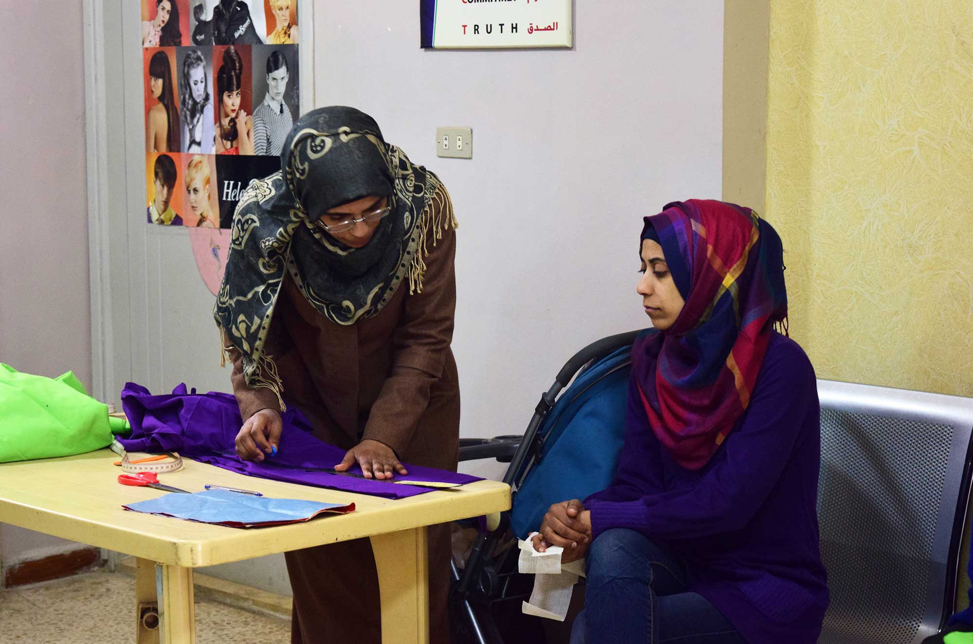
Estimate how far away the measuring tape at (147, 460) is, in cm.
412.7
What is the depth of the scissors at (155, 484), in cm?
405.2
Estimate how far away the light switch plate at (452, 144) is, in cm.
522.9
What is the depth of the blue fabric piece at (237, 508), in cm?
383.0
